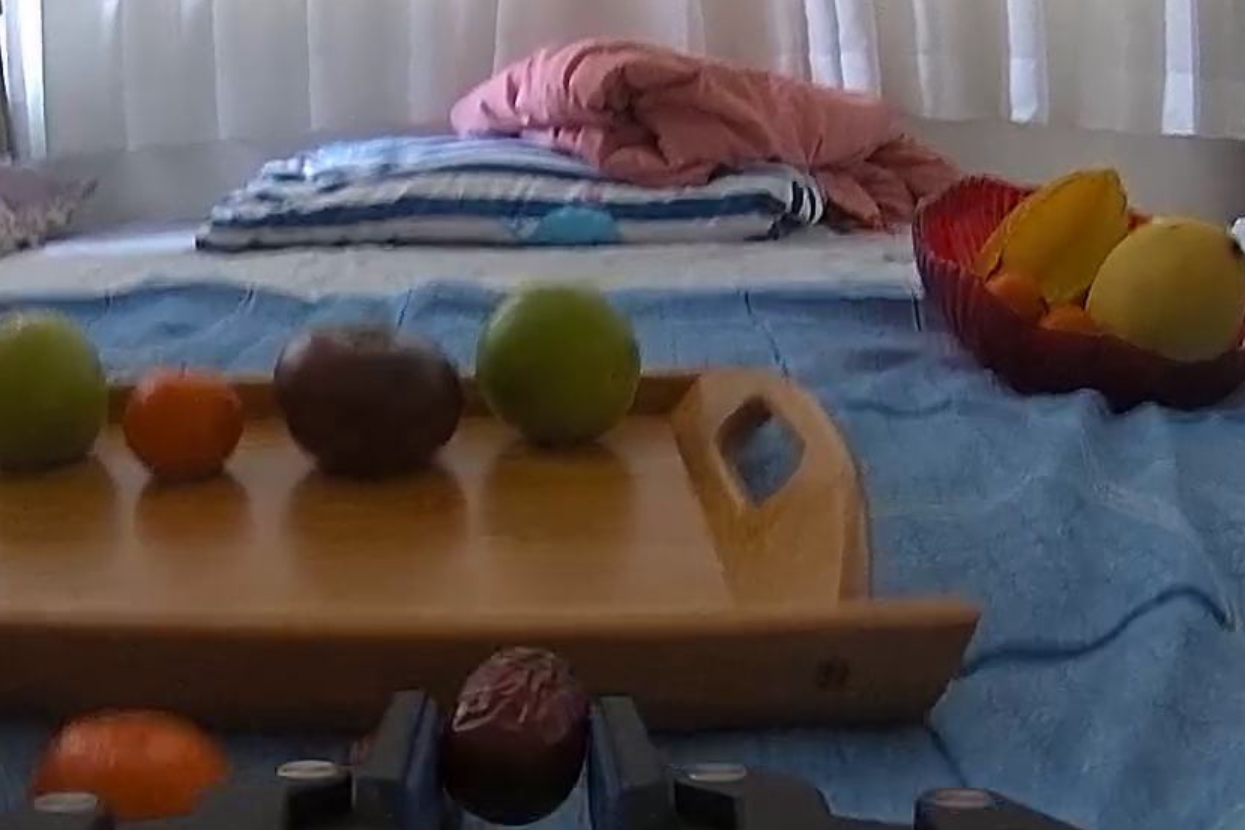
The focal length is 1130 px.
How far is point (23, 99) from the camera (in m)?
1.771
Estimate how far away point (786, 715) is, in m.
0.221
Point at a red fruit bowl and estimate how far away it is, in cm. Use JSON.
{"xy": [1023, 354], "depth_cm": 51.4}
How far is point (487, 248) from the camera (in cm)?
120.9
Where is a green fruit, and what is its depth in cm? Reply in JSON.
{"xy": [556, 354], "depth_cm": 39.7}
